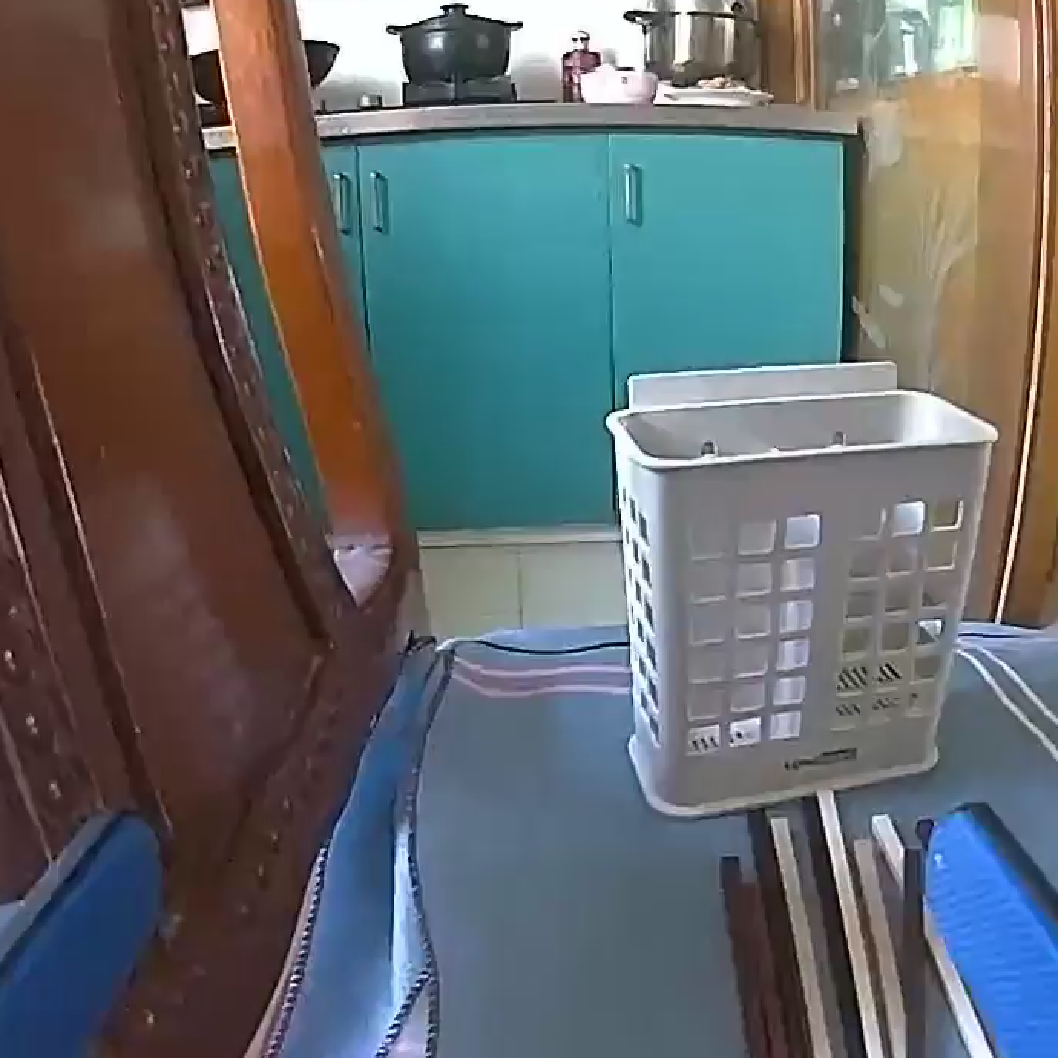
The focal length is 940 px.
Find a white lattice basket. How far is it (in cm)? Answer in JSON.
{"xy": [795, 508], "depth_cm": 32.7}
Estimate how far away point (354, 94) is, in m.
1.80
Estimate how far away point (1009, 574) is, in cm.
111.8
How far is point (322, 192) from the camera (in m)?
0.38
